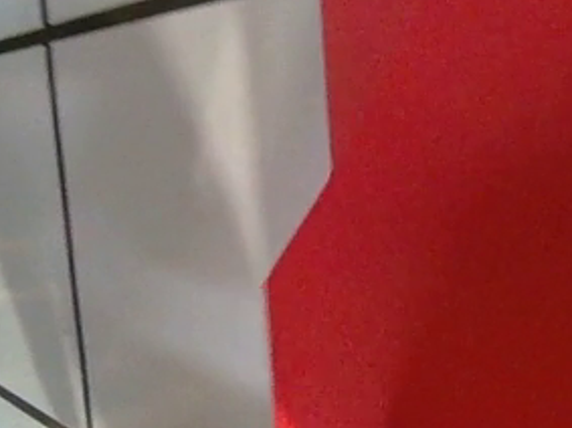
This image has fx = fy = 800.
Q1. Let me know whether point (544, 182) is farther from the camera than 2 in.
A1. Yes.

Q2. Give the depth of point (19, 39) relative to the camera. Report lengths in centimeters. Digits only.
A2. 20.0

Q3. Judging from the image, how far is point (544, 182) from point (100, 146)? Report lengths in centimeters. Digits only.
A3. 11.9

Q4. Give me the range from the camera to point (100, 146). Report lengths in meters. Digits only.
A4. 0.173

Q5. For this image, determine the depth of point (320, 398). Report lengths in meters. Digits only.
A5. 0.097

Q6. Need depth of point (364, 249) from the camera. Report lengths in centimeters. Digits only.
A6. 8.9

